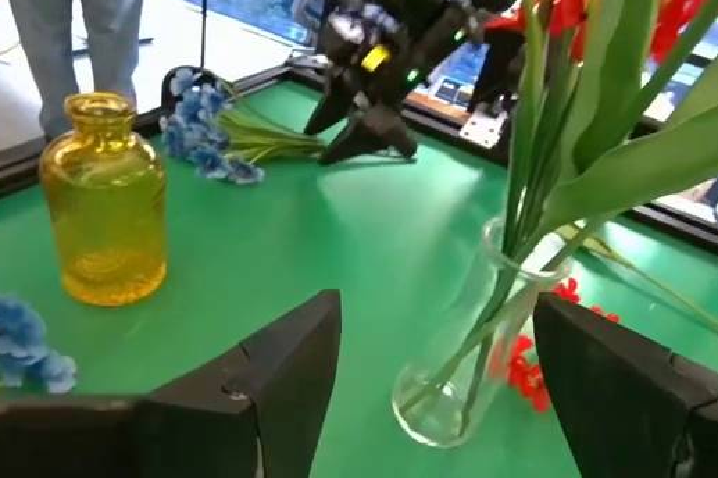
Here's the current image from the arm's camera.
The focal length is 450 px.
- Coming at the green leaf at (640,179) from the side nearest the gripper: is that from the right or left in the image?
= left
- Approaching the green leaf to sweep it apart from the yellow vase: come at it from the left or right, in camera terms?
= left
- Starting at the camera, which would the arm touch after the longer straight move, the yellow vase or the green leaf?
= the yellow vase
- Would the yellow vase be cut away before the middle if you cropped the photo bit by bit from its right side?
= no
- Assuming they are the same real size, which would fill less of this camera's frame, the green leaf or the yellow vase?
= the yellow vase
